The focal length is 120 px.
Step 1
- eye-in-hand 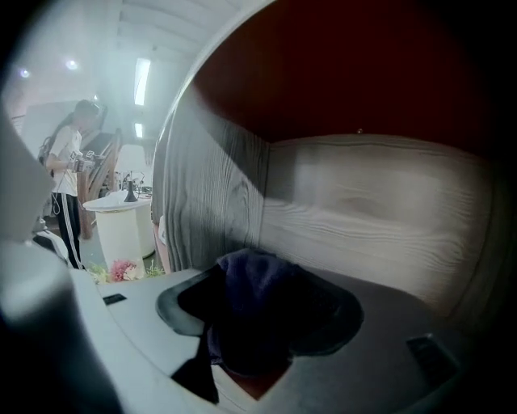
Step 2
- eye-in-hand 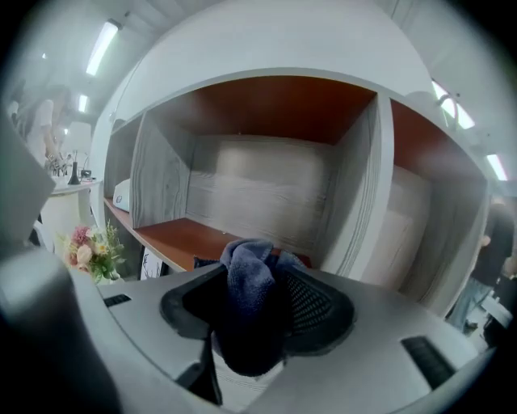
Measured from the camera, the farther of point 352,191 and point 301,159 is point 301,159.
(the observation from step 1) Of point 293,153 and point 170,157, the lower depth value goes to point 170,157.
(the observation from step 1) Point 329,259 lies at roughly 125 millimeters from the camera.
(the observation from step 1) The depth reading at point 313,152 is 136 millimeters.
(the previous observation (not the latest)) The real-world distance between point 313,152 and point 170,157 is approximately 151 millimeters.
